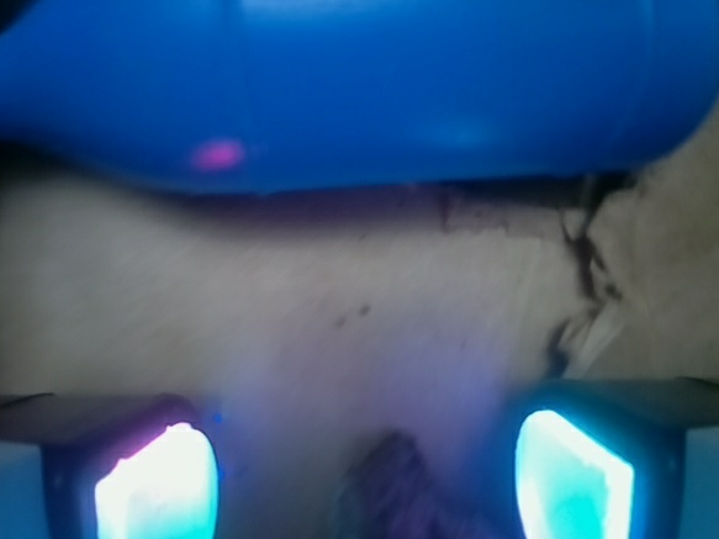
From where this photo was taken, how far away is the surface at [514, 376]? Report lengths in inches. 2.7
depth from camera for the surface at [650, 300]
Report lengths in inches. 2.7
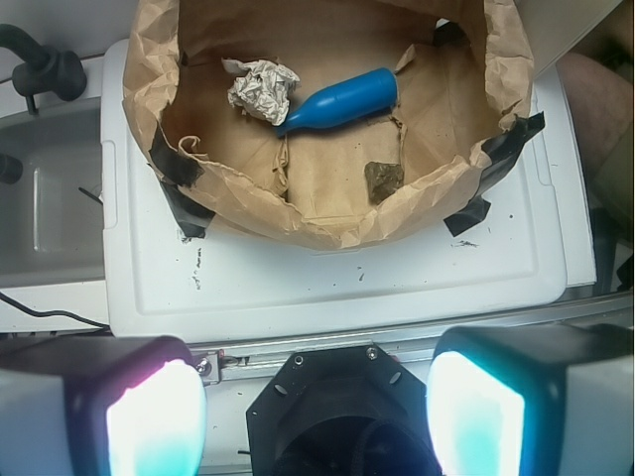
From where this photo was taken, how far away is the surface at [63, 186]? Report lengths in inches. 13.6
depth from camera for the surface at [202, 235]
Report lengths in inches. 11.3
